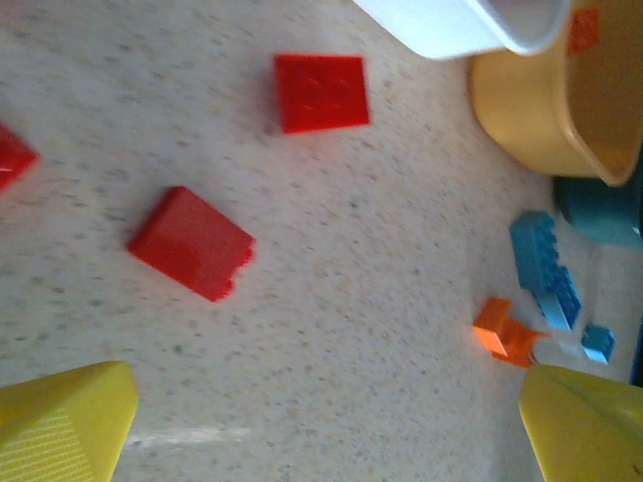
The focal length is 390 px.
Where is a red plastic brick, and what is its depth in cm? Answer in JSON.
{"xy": [186, 240], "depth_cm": 14.8}
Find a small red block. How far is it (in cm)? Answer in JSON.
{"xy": [18, 158], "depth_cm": 11.0}
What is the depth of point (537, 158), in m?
0.28
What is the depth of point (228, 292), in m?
0.16
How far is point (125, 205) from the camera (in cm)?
14.7
